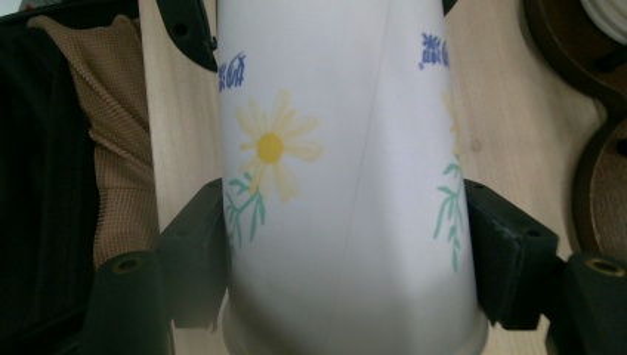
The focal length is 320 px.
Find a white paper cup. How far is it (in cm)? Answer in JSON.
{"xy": [351, 284], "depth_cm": 5.1}
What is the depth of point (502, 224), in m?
0.063
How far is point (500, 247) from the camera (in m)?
0.061
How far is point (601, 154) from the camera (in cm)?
13.4
